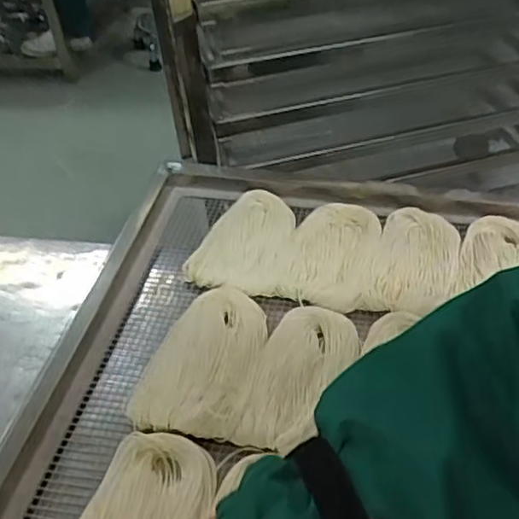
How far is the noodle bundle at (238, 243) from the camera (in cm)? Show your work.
Endpoints: (182, 265), (285, 265)
Actual size ≈ 10.3 cm
Size in the image = 285 − 182 = 103 px
Focal length ≈ 620 px
Depth = focal length × actual size ÷ size in the image = 620 × 10.3 ÷ 103 = 62.0 cm
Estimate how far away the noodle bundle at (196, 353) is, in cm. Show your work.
Endpoints: (227, 286), (170, 431)
Actual size ≈ 12.9 cm
Size in the image = √((227 − 170)² + (431 − 286)²) = 156 px
Depth = focal length × actual size ÷ size in the image = 620 × 12.9 ÷ 156 = 51.3 cm
